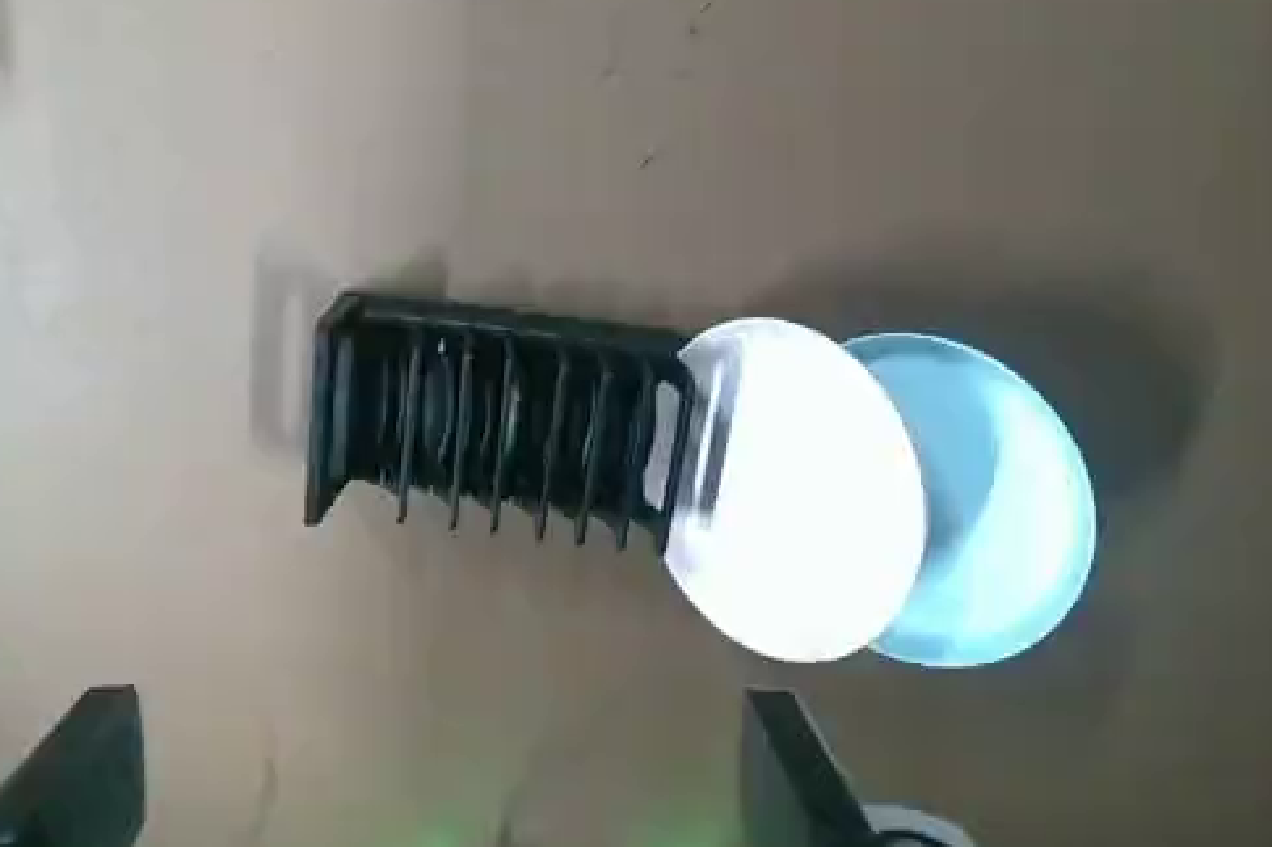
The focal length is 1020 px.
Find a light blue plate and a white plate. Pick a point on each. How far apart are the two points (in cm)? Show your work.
Light blue plate: pixel (997, 536), depth ≈ 54.4 cm
White plate: pixel (795, 486), depth ≈ 56.9 cm
Difference across the image ≈ 10.5 cm
Depth difference = 56.9 − 54.4 = 2.5 cm
Distance = √(difference across the image² + depth difference²) = √(10.5² + 2.5²) = 10.8 cm
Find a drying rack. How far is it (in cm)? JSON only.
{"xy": [491, 418], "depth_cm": 59.8}
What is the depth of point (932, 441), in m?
0.56
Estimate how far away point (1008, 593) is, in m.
0.54
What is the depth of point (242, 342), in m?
0.63
